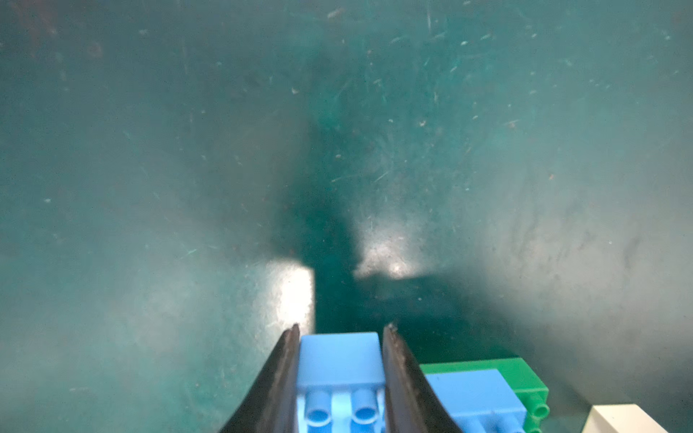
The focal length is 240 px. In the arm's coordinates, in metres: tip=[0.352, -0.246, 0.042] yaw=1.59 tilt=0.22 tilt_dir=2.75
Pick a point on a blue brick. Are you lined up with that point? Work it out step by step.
Blue brick: at (340, 381)
Spot straight below the gripper: (344, 347)
Offset right in the image ≈ -0.003 m
Offset up in the image ≈ 0.002 m
Image right, in the arm's axes = (cos(yaw), sin(yaw)) = (cos(1.59), sin(1.59)) = (-0.019, 1.000)
Image up, in the arm's axes = (-sin(yaw), cos(yaw)) = (-1.000, -0.019)
Move = offset right · image right + offset up · image up = -0.003 · (-0.019, 1.000) + 0.002 · (-1.000, -0.019) = (-0.002, -0.003) m
Target = tip + move = (0.352, -0.246) + (-0.002, -0.003) = (0.350, -0.249) m
Length of the move = √((-0.002)² + (-0.003)²) = 0.004 m
Lined up (within 0.02 m)? 0.004 < 0.02, so yes
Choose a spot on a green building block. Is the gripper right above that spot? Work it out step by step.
Green building block: at (530, 390)
Spot straight below the gripper: (344, 347)
Offset right in the image ≈ 0.093 m
Offset up in the image ≈ -0.040 m
Image right, in the arm's axes = (cos(yaw), sin(yaw)) = (cos(1.59), sin(1.59)) = (-0.019, 1.000)
Image up, in the arm's axes = (-sin(yaw), cos(yaw)) = (-1.000, -0.019)
Move = offset right · image right + offset up · image up = 0.093 · (-0.019, 1.000) + (-0.040) · (-1.000, -0.019) = (0.038, 0.094) m
Target = tip + move = (0.352, -0.246) + (0.038, 0.094) = (0.390, -0.152) m
Length of the move = √(0.038² + 0.094²) = 0.101 m
Lined up (within 0.02 m)? 0.101 ≥ 0.02, so no
